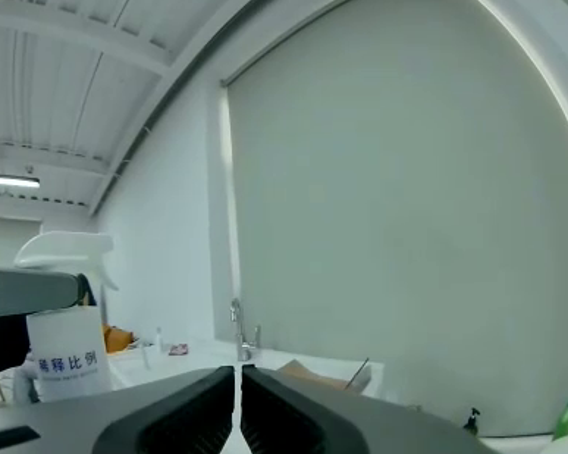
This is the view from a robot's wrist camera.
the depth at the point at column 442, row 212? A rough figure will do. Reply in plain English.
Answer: That's 717 millimeters.
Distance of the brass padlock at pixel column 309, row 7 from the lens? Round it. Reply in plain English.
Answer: I'd need a view that shows the brass padlock, and this one doesn't.
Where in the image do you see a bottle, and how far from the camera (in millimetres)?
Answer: column 65, row 351, 92 millimeters
